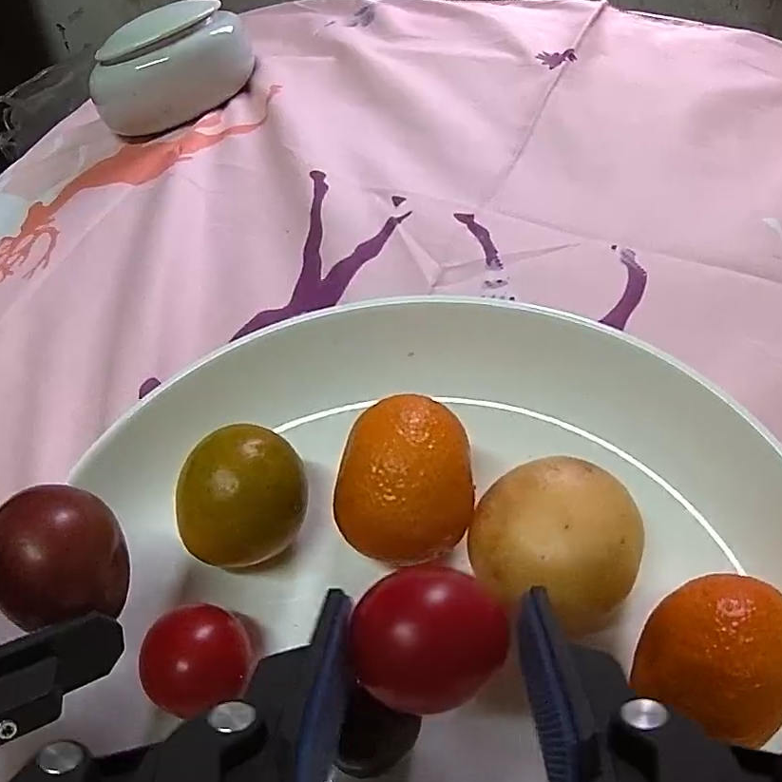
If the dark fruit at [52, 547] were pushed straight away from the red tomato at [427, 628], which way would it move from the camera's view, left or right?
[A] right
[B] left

[B] left

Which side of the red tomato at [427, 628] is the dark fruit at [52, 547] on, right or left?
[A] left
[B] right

[A] left

